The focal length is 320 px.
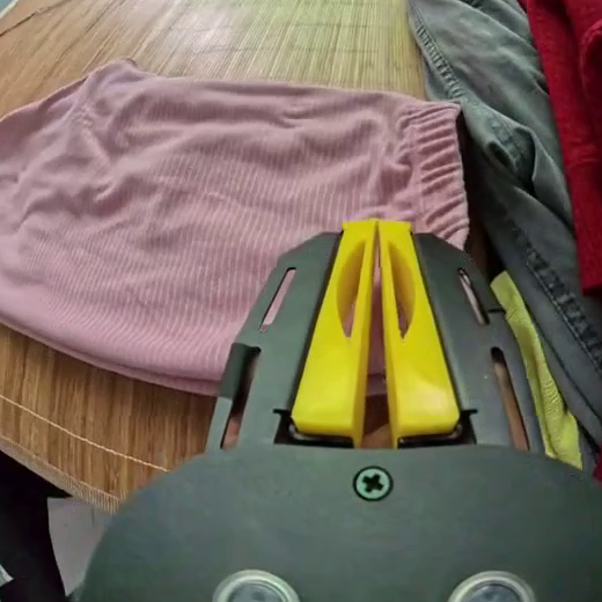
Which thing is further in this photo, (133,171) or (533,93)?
(133,171)

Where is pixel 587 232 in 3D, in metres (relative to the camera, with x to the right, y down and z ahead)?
(0.196, -0.040, 0.160)

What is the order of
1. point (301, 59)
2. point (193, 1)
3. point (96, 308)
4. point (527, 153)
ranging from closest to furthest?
point (527, 153) < point (96, 308) < point (301, 59) < point (193, 1)

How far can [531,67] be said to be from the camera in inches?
7.37

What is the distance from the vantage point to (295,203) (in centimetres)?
28.4

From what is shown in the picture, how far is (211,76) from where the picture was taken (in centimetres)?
37.5

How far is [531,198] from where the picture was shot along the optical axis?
0.196 m

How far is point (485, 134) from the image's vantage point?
0.659 ft

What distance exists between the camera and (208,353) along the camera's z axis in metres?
0.259

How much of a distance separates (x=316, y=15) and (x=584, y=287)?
536mm

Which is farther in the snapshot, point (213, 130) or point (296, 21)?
point (296, 21)

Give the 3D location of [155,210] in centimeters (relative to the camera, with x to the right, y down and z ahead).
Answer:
(-14.7, -8.3, 30.4)

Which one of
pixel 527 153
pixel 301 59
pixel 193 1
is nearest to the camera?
pixel 527 153

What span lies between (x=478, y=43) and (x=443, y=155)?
0.145 metres

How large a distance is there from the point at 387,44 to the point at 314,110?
20.1 cm

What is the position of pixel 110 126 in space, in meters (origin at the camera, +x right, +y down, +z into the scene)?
(-0.243, -0.191, 0.328)

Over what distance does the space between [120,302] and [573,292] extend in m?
0.382

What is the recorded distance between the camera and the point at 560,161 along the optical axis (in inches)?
7.12

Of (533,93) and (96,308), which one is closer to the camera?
(533,93)

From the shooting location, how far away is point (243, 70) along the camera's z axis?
371mm

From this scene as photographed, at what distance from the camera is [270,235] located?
0.918 ft

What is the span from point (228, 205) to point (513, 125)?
262 millimetres

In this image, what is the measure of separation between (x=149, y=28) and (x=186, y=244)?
0.491m
